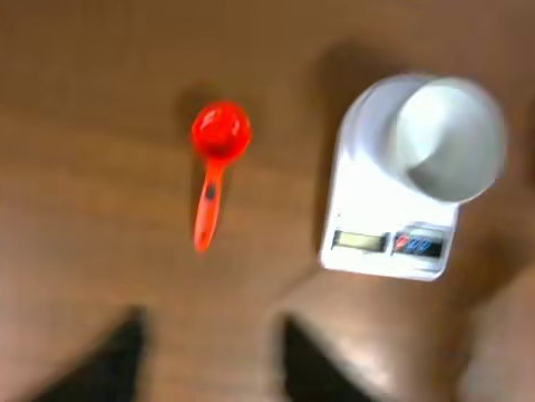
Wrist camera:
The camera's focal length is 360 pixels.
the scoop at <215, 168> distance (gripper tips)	32.0 cm.
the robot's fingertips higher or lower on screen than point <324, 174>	Lower.
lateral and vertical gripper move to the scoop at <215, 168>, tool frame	Left 0.4 cm; down 7.3 cm.
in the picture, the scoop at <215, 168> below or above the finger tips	Above.
